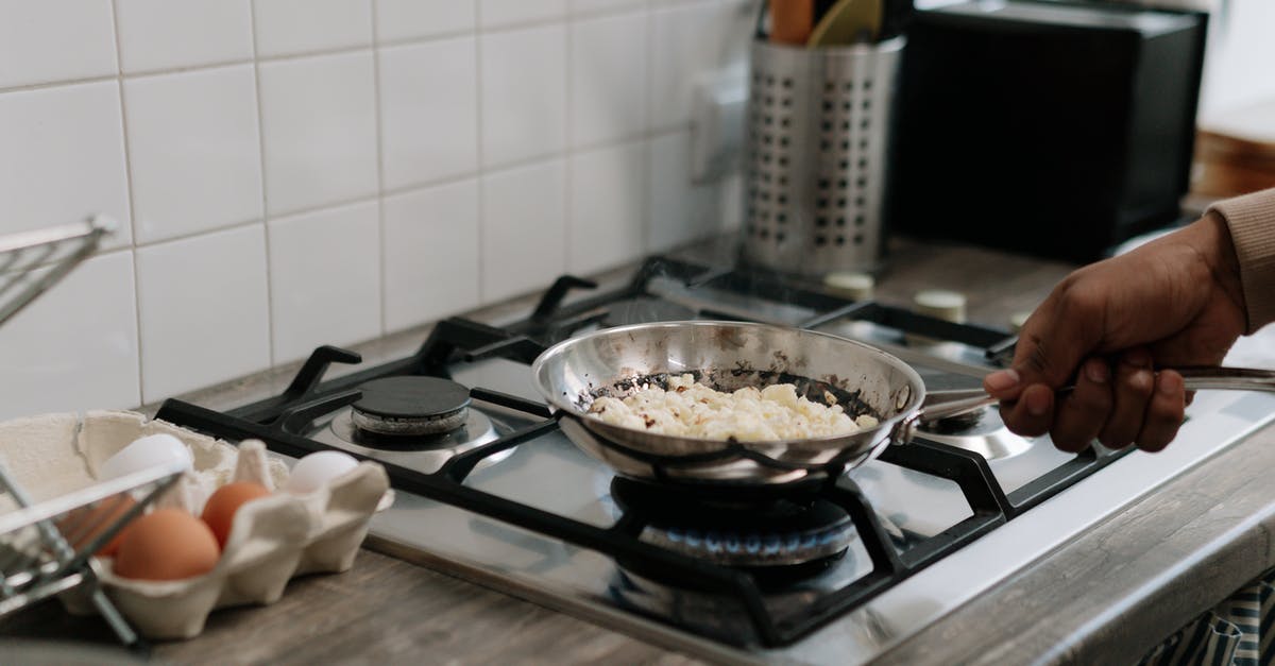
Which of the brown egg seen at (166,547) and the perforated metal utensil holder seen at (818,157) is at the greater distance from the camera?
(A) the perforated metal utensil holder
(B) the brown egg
(A) the perforated metal utensil holder
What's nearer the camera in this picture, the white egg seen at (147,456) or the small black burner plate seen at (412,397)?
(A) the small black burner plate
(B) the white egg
(B) the white egg
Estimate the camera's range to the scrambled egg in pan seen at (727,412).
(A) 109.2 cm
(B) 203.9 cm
(A) 109.2 cm
